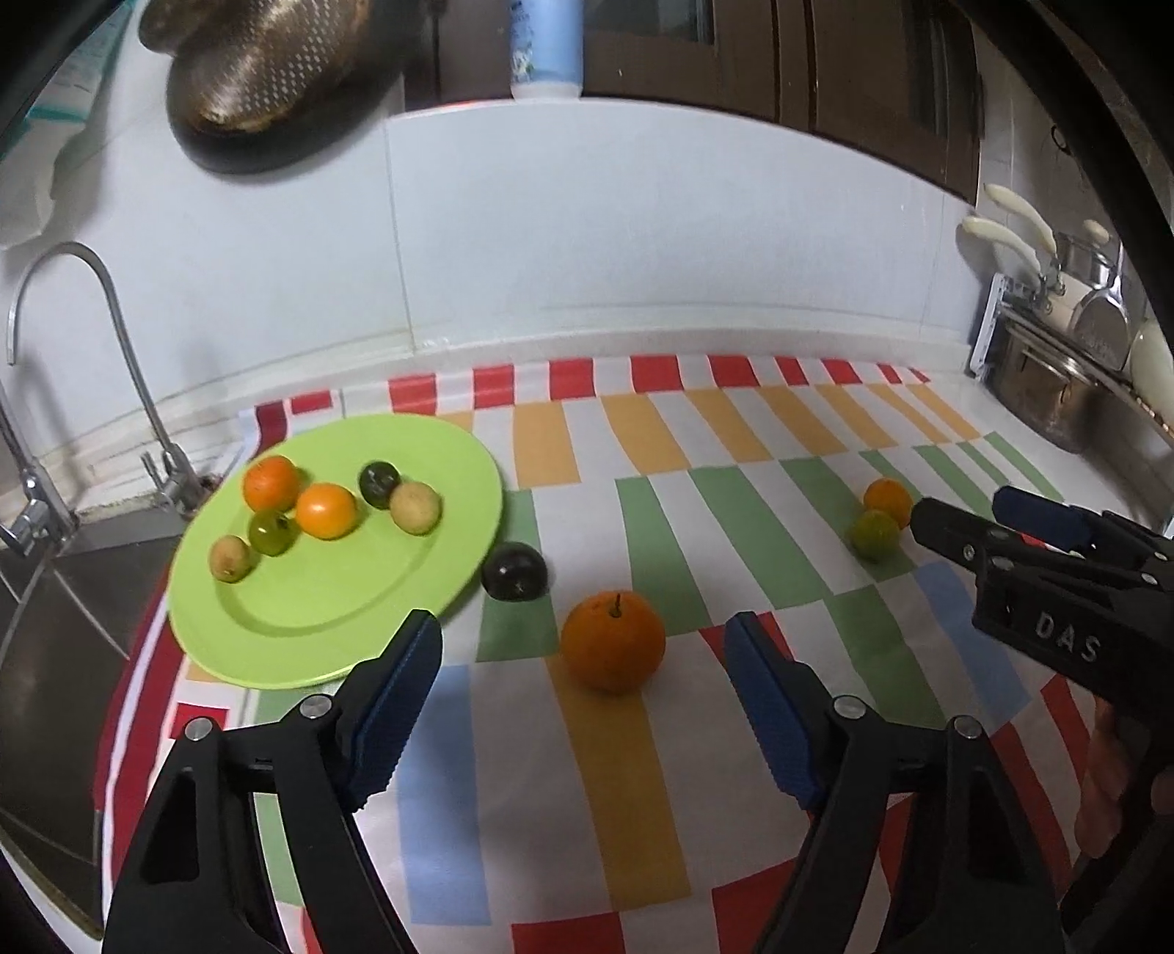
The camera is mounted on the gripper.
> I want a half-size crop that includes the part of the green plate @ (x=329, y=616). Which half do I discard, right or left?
right
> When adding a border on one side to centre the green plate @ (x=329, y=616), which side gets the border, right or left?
left
